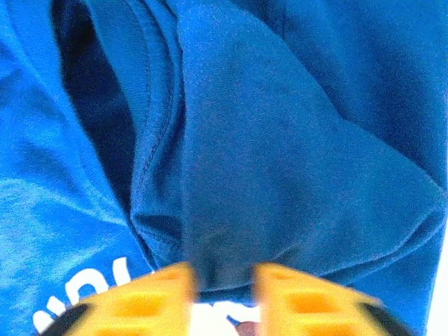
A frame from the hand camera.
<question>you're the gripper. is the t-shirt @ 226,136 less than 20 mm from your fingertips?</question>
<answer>No.</answer>
